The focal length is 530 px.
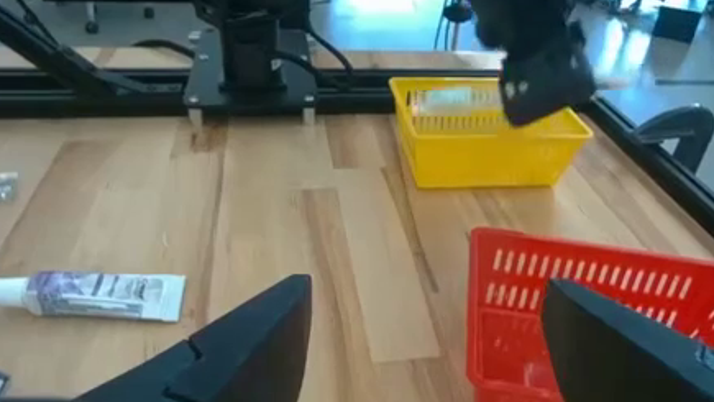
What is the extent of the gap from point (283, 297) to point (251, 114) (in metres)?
0.45

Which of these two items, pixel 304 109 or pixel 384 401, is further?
pixel 304 109

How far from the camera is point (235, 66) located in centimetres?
50.9

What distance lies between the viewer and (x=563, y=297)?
0.307 ft

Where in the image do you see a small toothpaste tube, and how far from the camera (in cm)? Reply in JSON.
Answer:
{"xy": [89, 296], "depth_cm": 31.3}

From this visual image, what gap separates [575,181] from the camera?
1.534 feet

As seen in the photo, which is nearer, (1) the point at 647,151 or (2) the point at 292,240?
(2) the point at 292,240

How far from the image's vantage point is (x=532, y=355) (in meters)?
0.31

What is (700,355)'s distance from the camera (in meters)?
0.07

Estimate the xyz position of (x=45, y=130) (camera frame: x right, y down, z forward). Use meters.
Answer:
(-0.278, -0.063, 0.490)

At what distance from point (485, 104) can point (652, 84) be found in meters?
2.94

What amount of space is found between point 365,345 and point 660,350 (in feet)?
0.82

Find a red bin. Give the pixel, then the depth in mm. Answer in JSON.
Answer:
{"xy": [519, 340], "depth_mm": 314}

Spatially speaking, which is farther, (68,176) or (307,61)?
(307,61)

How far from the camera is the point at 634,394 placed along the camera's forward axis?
7.2 cm

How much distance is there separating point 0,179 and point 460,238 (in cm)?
34.9

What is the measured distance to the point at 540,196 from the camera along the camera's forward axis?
444mm

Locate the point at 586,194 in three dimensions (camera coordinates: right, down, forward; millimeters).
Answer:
(200, -6, 451)

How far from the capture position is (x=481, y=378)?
0.24 meters
